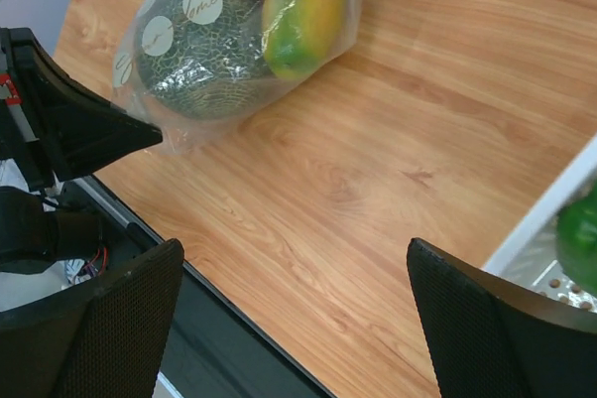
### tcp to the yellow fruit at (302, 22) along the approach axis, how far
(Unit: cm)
~18.6 centimetres

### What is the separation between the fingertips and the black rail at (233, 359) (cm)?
~28.9 centimetres

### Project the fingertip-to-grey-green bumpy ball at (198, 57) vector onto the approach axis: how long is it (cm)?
~17.1 centimetres

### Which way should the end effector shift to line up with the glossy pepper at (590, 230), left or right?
Right

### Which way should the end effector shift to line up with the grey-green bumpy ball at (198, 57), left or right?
Left

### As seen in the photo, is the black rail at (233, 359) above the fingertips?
No

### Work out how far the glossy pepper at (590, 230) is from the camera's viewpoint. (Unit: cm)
~17.4 centimetres

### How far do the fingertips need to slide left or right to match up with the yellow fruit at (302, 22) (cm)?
0.4 centimetres right

